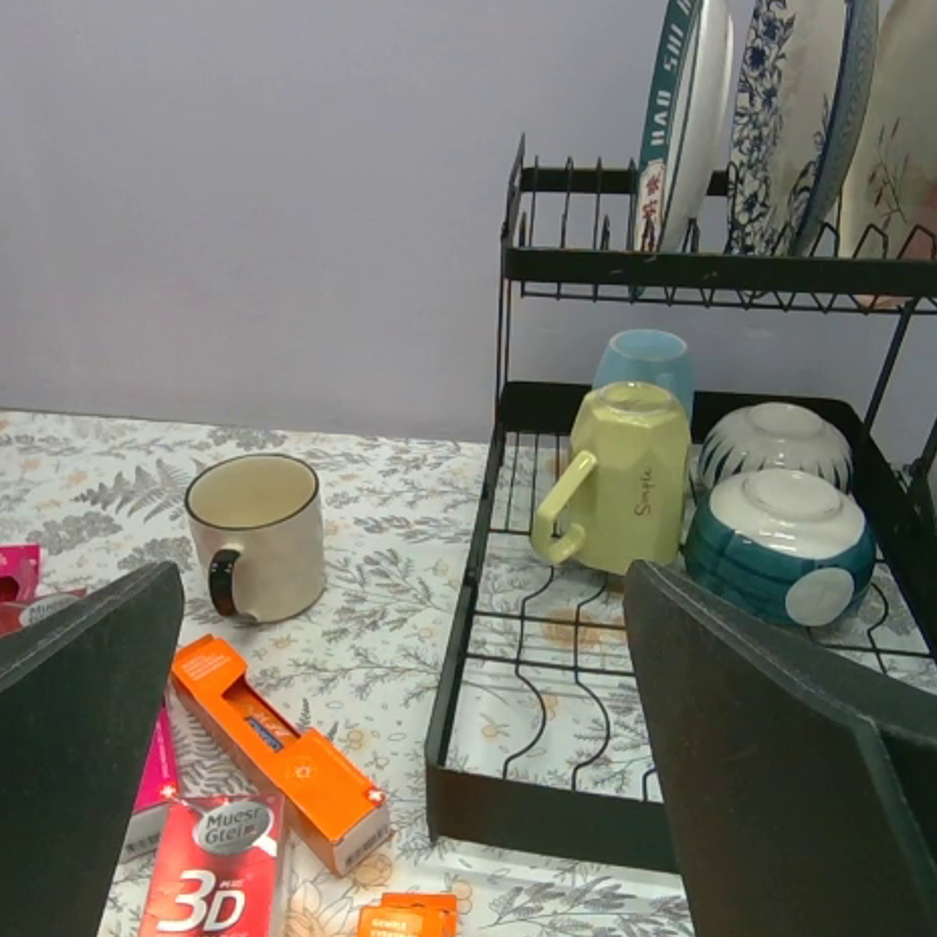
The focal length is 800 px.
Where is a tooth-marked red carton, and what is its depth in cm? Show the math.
Location: (219, 863)
Edges: (152, 874), (281, 874)
Size in the image = 281 − 152 = 129 px
Real size ≈ 5.8 cm
Depth = focal length × real size / size in the image = 800 × 5.8 / 129 = 36.0 cm
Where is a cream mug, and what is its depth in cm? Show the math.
Location: (255, 505)
Edges: (248, 457), (265, 620)
Size in the image = √((265 − 248)² + (620 − 457)²) = 164 px
Real size ≈ 11.5 cm
Depth = focal length × real size / size in the image = 800 × 11.5 / 164 = 56.1 cm
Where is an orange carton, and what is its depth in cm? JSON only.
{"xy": [336, 804], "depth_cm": 38.7}
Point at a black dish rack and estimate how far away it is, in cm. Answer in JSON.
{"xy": [507, 631], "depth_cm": 52.0}
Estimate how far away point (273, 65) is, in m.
0.615
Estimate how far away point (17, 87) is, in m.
0.669
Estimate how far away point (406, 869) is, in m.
0.394
